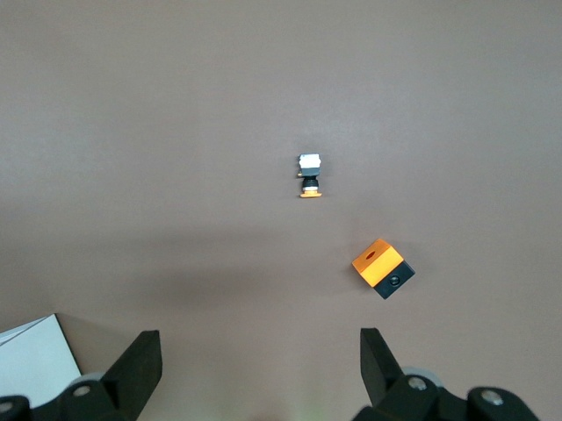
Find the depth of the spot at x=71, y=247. I'd estimate 647 mm.
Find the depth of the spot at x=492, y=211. I'd estimate 635 mm.
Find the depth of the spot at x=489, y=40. I'd estimate 599 mm.
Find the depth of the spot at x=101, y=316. I'd estimate 662 mm.
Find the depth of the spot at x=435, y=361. I'd estimate 672 mm.
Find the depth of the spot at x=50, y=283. I'd estimate 655 mm.
